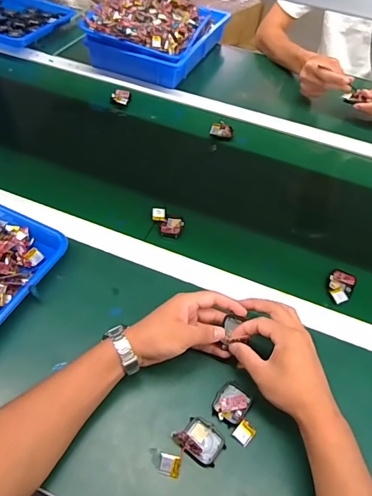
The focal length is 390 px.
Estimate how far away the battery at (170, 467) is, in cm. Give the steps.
Endpoints: (170, 454), (170, 477)
Actual size: about 2.6 cm
Apparent size = 477 - 454 = 23 px
Depth = focal length * actual size / apparent size = 390 * 2.6 / 23 = 44.1 cm
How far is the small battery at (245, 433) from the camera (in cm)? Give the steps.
Endpoints: (251, 425), (237, 441)
Actual size: about 2.4 cm
Apparent size = sqrt((251 - 237)^2 + (441 - 425)^2) = 21 px
Depth = focal length * actual size / apparent size = 390 * 2.4 / 21 = 44.6 cm
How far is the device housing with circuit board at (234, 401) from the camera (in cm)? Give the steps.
Endpoints: (242, 390), (218, 419)
Actual size: about 4.4 cm
Apparent size = sqrt((242 - 218)^2 + (419 - 390)^2) = 38 px
Depth = focal length * actual size / apparent size = 390 * 4.4 / 38 = 45.2 cm
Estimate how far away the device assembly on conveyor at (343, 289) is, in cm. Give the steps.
Endpoints: (339, 269), (339, 305)
Actual size: about 5.2 cm
Apparent size = 305 - 269 = 36 px
Depth = focal length * actual size / apparent size = 390 * 5.2 / 36 = 56.3 cm
